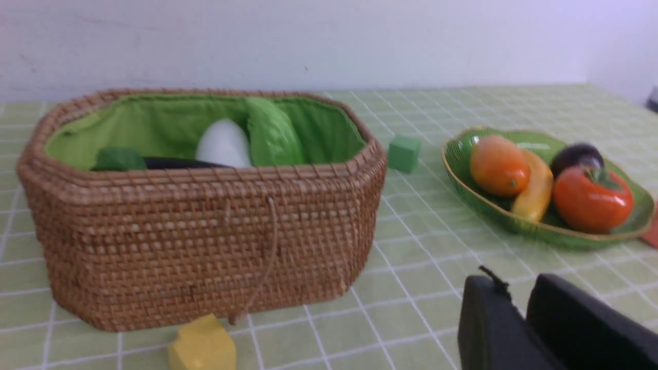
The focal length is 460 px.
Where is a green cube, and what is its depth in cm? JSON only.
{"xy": [405, 145], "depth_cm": 61.1}
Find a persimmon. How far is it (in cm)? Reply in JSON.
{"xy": [499, 163], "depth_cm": 54.5}
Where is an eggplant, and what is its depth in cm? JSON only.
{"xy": [579, 154], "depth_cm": 57.9}
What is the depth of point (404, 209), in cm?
56.3
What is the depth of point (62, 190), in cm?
28.9
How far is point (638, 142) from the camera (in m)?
0.829
